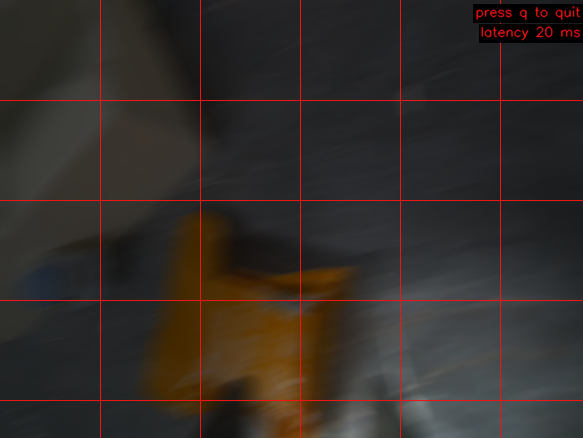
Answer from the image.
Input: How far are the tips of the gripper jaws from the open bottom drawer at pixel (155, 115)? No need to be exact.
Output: 4 inches.
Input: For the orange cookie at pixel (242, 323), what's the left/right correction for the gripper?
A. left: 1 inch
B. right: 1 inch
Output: A
